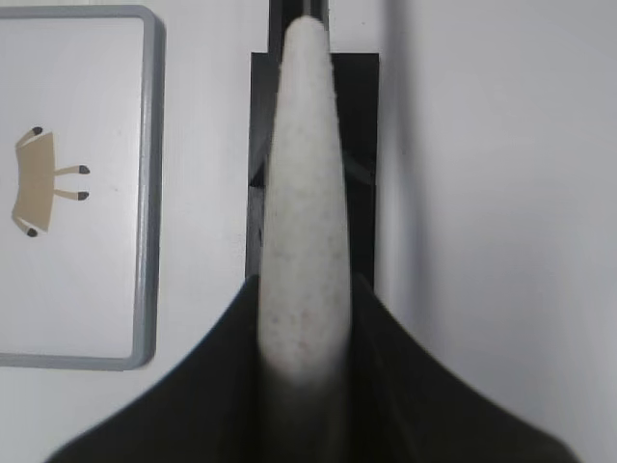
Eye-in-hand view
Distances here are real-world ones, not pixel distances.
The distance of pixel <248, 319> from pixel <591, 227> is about 251 millimetres.
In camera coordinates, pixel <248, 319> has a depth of 94 millimetres.
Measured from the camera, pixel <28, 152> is 290 millimetres away.
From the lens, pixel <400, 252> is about 281 millimetres away.
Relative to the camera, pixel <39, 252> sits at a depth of 289 millimetres.
